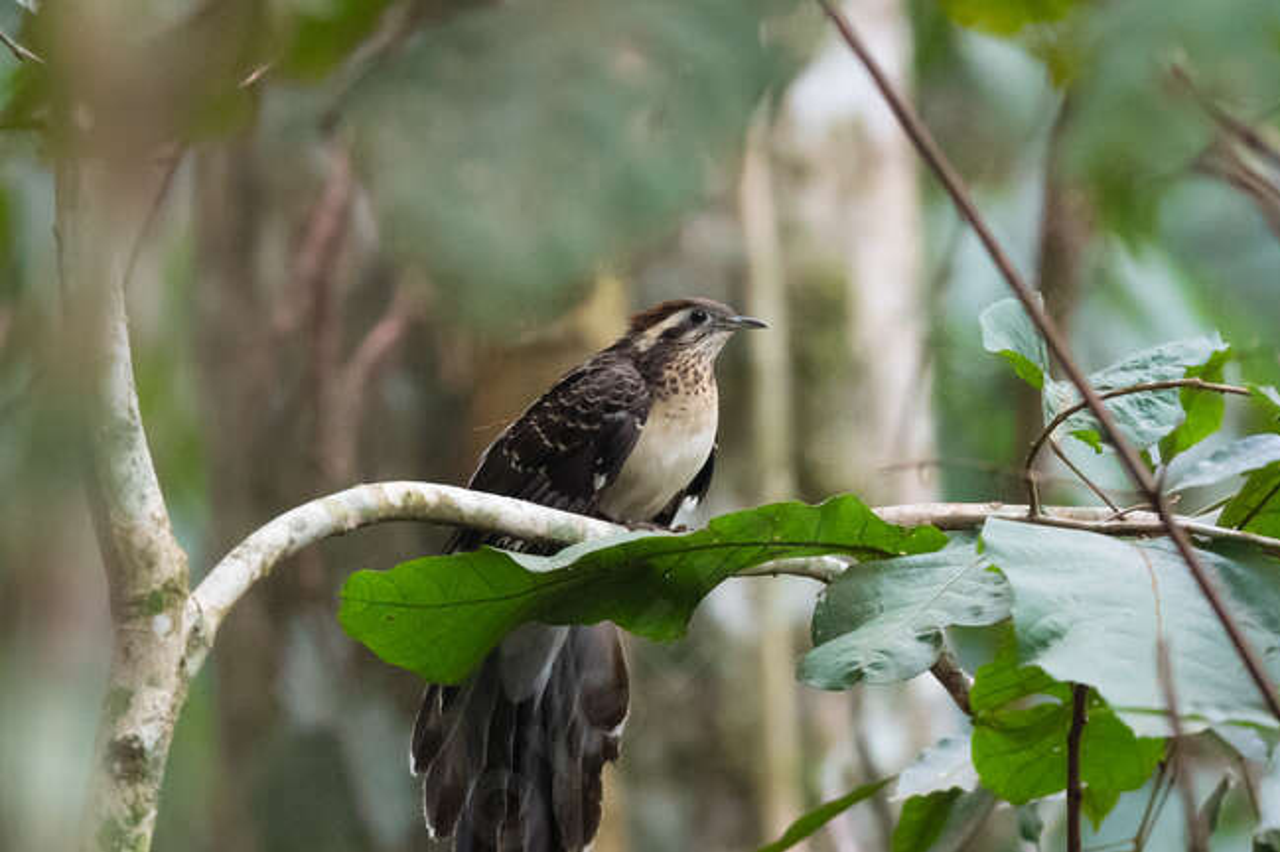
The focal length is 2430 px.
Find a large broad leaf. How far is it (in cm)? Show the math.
Location: (594, 584)
Endpoints: (346, 626), (937, 531)
Apparent size = sqrt((937 - 346)^2 + (626 - 531)^2) = 599 px
Actual size: about 20.8 cm
Depth = focal length * actual size / apparent size = 2430 * 20.8 / 599 = 84.4 cm
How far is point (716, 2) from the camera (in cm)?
59.4
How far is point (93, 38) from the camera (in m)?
0.514
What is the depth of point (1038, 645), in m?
0.714
